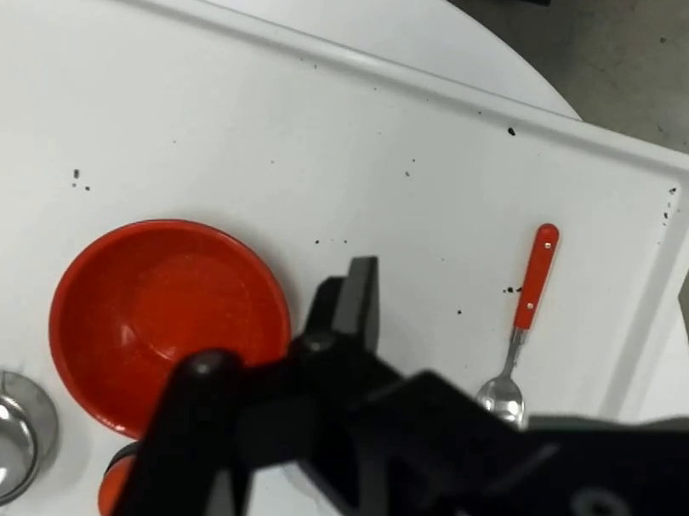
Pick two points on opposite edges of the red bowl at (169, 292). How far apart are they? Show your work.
True size ≈ 17.0 cm
Opposite edges: (58, 372), (259, 258)
Size in the image = √((259 - 58)² + (372 - 258)²) = 231 px
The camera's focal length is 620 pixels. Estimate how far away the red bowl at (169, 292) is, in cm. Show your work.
Depth = focal length · true size / size in the image = 620 · 17.0 / 231 = 45.6 cm
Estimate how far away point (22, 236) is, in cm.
47.4
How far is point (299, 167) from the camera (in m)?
0.476
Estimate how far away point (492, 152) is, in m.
0.482
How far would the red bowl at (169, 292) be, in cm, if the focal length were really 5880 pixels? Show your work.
Depth = focal length · true size / size in the image = 5880 · 17.0 / 231 = 432.7 cm
